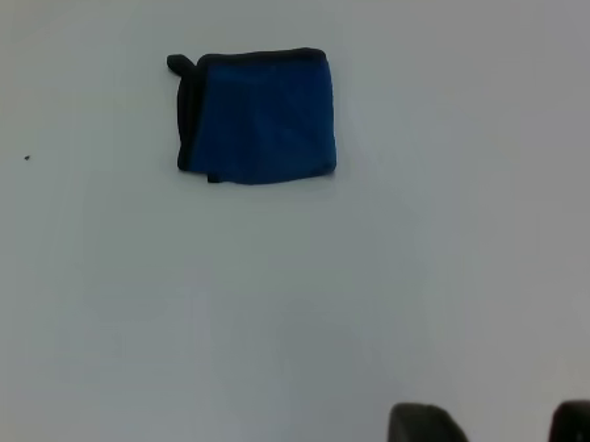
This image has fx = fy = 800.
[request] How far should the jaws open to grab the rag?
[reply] Best guess: 11.4 cm.
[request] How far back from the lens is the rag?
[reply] The camera is 58.7 cm from the rag.
